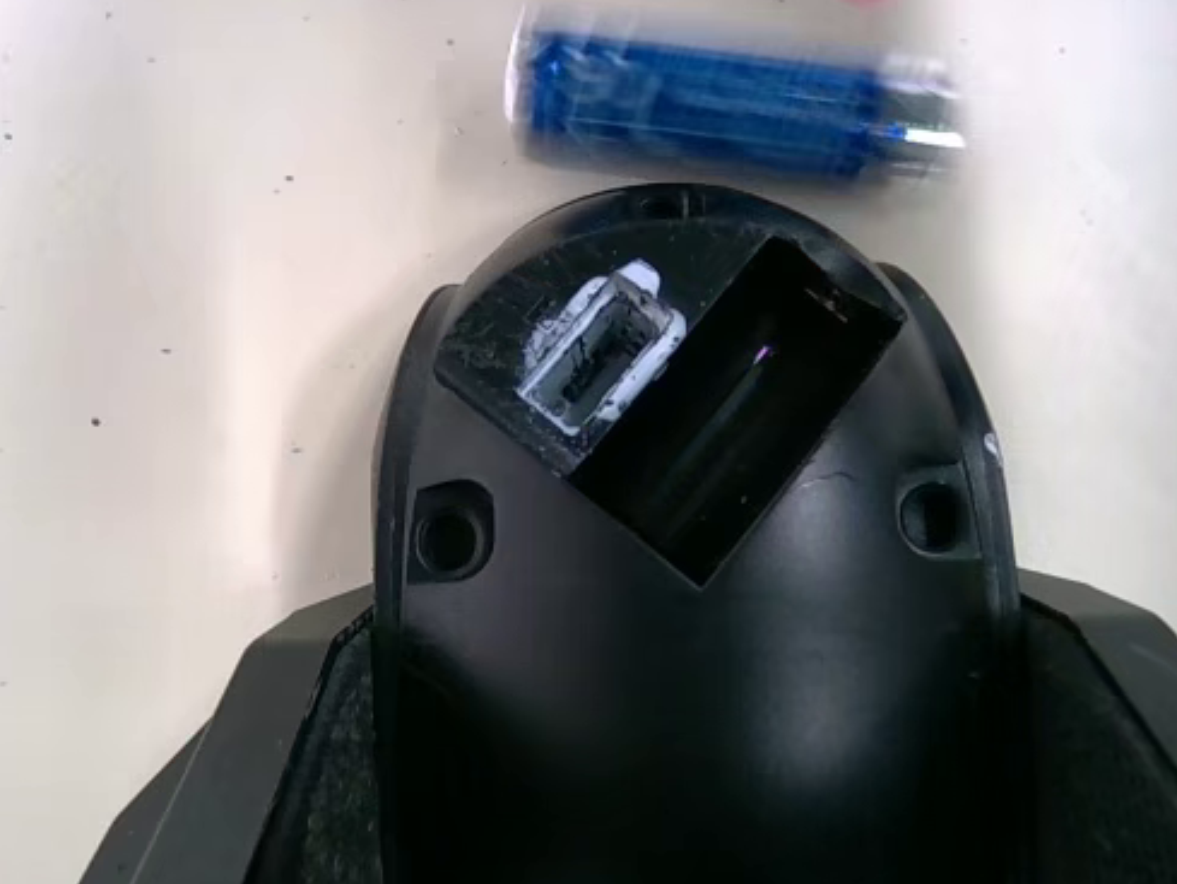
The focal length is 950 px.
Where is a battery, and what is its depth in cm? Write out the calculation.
Position in the image: (593, 92)
Endpoints: (505, 78), (957, 131)
Apparent span = √((957 − 505)² + (131 − 78)²) = 455 px
Physical span ≈ 5.2 cm
Depth = focal length × physical span / apparent span = 950 × 5.2 / 455 = 10.9 cm
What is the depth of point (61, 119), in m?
0.110
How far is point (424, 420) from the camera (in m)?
0.081
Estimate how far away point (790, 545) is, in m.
0.081
